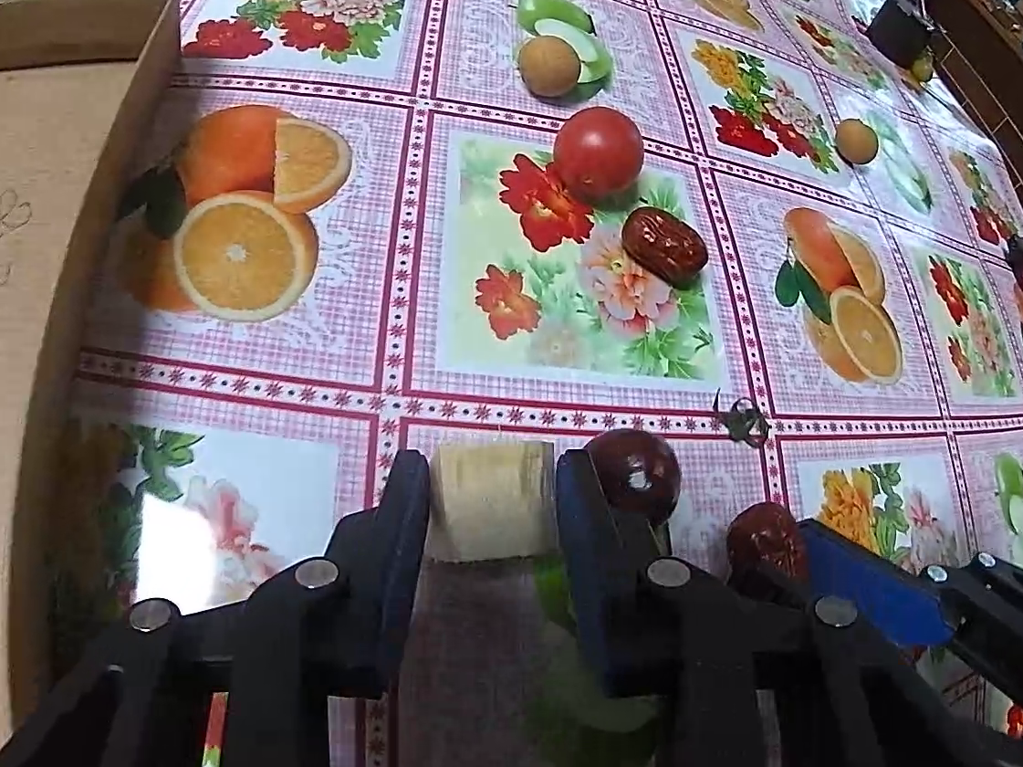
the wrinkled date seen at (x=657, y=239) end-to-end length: 1.2 inches
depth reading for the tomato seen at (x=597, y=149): 7.1 inches
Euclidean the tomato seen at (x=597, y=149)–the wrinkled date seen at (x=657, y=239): 1.4 inches
